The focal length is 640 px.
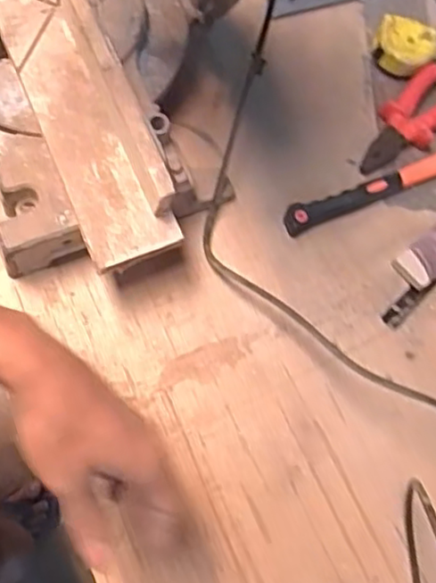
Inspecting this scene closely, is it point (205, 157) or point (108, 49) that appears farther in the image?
point (205, 157)

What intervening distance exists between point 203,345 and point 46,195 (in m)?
0.215

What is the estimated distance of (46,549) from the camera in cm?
123.4

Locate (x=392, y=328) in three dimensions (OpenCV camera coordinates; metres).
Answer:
(0.172, 0.036, 0.694)

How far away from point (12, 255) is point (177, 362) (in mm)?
194

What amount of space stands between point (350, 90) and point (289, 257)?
0.725 ft

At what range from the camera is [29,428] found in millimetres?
355

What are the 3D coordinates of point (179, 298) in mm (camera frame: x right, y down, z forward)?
(-42, 6, 661)

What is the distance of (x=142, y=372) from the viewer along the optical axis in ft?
2.067

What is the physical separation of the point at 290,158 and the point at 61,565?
92.0 cm

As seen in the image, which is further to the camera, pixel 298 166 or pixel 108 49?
pixel 298 166

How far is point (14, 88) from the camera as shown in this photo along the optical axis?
60.2cm

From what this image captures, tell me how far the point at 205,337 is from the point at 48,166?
230mm

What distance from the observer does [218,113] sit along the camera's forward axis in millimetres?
706

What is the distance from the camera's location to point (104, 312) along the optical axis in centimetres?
64.2

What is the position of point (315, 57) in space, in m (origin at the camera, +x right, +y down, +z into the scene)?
(0.109, -0.273, 0.757)

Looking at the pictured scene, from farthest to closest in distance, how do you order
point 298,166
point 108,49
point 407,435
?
point 298,166 > point 407,435 > point 108,49

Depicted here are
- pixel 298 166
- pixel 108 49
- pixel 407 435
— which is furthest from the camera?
pixel 298 166

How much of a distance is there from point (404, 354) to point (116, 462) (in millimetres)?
398

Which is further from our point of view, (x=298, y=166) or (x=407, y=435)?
(x=298, y=166)

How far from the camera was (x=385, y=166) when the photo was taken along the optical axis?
2.426 feet

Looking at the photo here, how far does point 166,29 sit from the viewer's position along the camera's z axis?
66.1 cm

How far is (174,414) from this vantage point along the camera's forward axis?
2.061ft
